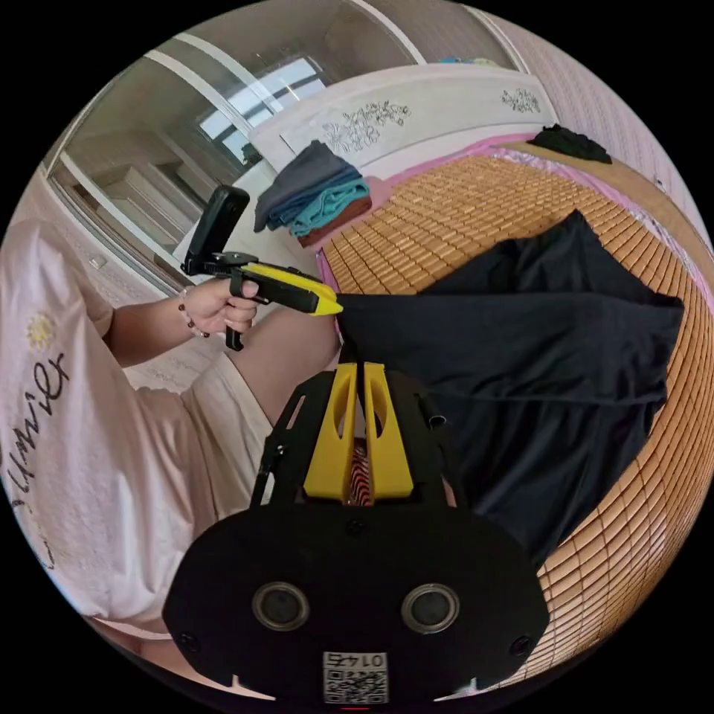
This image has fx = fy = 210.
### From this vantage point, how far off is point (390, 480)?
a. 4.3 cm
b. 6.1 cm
b

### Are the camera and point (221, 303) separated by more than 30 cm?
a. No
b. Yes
a

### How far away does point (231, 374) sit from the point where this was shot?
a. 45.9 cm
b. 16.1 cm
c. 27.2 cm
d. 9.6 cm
c

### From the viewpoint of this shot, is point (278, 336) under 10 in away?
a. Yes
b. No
b

